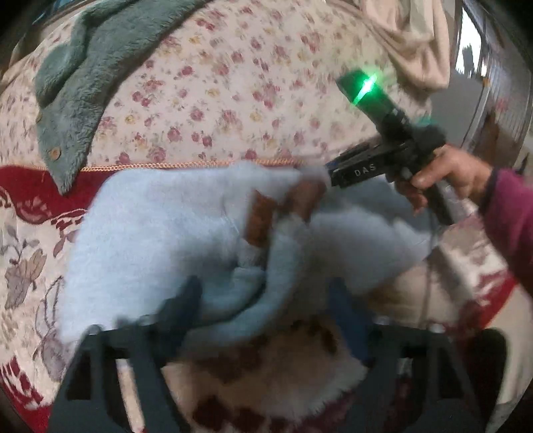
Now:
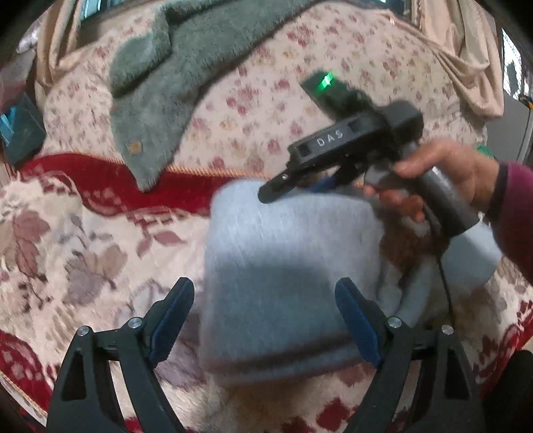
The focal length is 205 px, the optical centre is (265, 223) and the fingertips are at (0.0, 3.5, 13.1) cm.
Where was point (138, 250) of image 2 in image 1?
[54, 251]
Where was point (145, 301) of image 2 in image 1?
[53, 296]
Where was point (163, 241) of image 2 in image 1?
[71, 239]
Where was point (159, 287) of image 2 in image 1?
[63, 282]
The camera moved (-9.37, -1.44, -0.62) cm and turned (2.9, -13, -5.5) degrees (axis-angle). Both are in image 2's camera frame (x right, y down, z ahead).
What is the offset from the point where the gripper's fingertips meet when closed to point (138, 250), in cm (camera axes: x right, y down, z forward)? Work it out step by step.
Same point in image 1: (54, 251)
Lens distortion: too large to triangulate
Depth ≈ 25.7 cm
Right of the camera ≈ -18.6 cm
Down from the camera ≈ 4.0 cm
Offset = (right, down, depth) − fingertips = (-18.6, 4.0, 25.7) − (0.0, 3.5, 13.1) = (-18.6, 0.5, 12.6) cm
Between the fingers? no
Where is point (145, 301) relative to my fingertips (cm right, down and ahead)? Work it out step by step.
Same point in image 1: (53, 296)
Lens distortion: too large to triangulate
Depth ≈ 19.1 cm
Right of the camera ≈ -13.5 cm
Down from the camera ≈ 8.7 cm
Offset = (right, down, depth) − fingertips = (-13.5, 8.7, 19.1) − (0.0, 3.5, 13.1) = (-13.5, 5.2, 6.0) cm
Between the fingers? no
